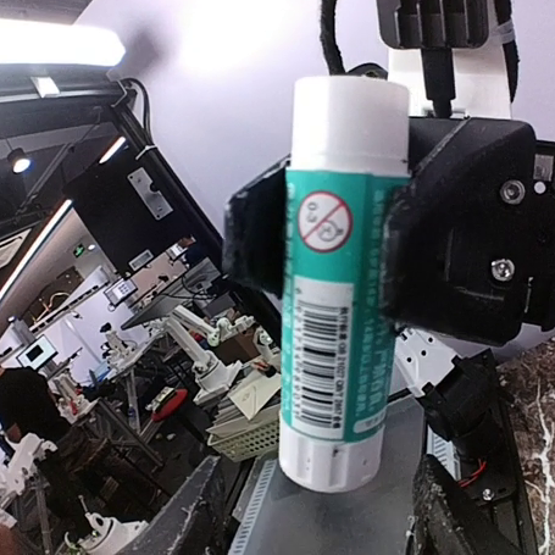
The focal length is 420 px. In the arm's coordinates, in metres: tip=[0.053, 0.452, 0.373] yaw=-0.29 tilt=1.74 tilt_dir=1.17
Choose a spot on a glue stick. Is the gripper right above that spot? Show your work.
Glue stick: at (343, 312)
Spot straight below the gripper: below the picture
Gap right in the picture ≈ 0.031 m
Gap up in the picture ≈ -0.012 m, after correcting for the viewing angle (in raw pixels, the point is above the landing spot)
Picture right, in the arm's axes = (cos(yaw), sin(yaw)) = (cos(-0.29), sin(-0.29)) = (0.958, -0.286)
Picture up, in the arm's axes = (-sin(yaw), cos(yaw)) = (0.286, 0.958)
Move = gap right × picture right + gap up × picture up = 0.031 × (0.958, -0.286) + (-0.012) × (0.286, 0.958) = (0.026, -0.020) m
Goal = tip + move = (0.053, 0.452) + (0.026, -0.020) = (0.079, 0.432) m
Distance to move = √(0.026² + (-0.020)²) = 0.033 m
Lined up (within 0.02 m)? 0.033 ≥ 0.02, so no
